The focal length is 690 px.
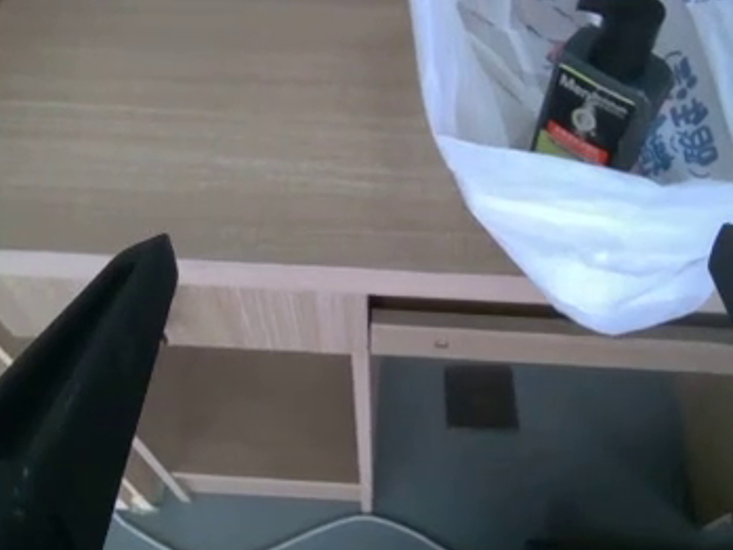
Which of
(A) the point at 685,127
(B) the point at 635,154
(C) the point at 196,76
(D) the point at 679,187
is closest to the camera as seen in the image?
(D) the point at 679,187

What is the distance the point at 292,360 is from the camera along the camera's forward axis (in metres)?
1.033

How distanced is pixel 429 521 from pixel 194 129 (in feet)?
2.456

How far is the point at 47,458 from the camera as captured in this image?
0.083 metres

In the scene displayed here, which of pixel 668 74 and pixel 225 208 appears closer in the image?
pixel 668 74

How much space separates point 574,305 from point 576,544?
0.769 meters

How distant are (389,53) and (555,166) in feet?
0.788

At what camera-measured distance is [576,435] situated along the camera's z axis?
109.9 centimetres

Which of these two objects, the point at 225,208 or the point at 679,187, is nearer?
the point at 679,187

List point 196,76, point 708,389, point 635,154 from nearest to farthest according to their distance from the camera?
point 635,154, point 196,76, point 708,389

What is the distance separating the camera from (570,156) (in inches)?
17.15

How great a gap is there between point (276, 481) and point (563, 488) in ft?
1.454

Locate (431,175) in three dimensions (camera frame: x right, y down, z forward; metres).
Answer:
(0.044, -0.067, 0.467)

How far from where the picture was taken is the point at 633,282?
37.4 cm

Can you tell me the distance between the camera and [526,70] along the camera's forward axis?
515 millimetres

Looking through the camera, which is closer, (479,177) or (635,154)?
(479,177)

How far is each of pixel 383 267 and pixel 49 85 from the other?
0.953 ft

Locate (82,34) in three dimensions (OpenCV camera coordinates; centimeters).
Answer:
(-22.1, -18.8, 54.3)

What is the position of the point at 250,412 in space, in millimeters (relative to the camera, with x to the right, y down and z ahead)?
(-165, 197, 988)

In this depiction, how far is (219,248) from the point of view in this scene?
42.9cm

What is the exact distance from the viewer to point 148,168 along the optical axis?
46.4cm

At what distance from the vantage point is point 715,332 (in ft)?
1.705

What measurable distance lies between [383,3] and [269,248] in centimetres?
26.3
